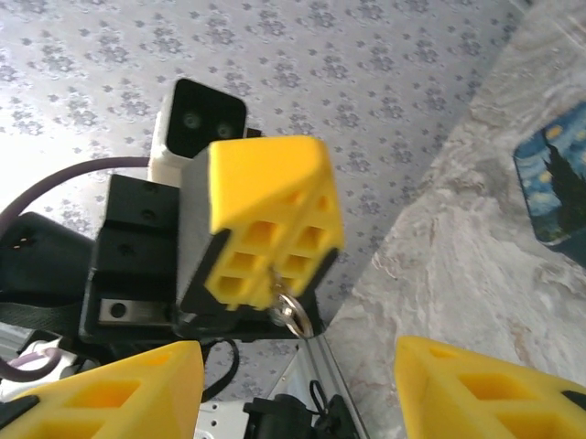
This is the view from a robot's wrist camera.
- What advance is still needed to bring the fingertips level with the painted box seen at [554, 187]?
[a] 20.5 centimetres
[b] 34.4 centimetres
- [a] 20.5 centimetres
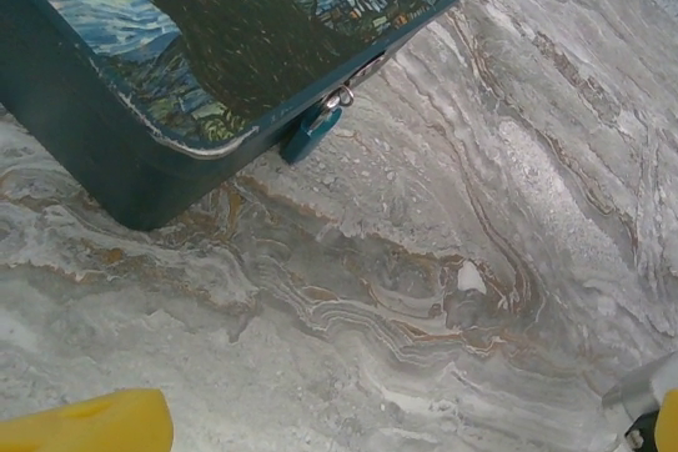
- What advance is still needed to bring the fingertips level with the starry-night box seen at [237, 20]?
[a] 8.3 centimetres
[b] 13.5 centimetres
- [a] 8.3 centimetres
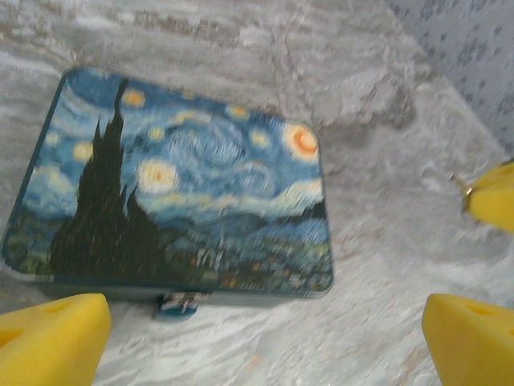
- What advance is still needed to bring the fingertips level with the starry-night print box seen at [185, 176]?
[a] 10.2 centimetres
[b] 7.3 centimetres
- [a] 10.2 centimetres
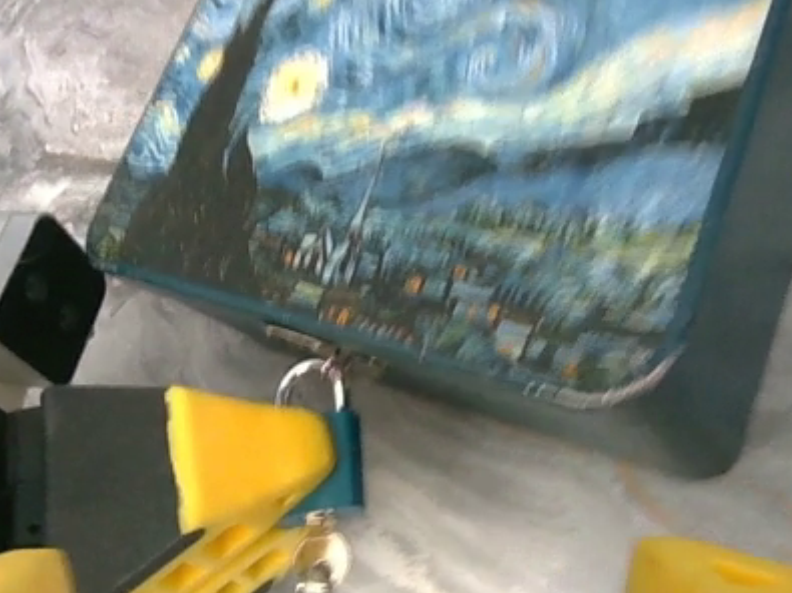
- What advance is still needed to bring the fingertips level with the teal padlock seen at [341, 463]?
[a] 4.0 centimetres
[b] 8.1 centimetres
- [b] 8.1 centimetres
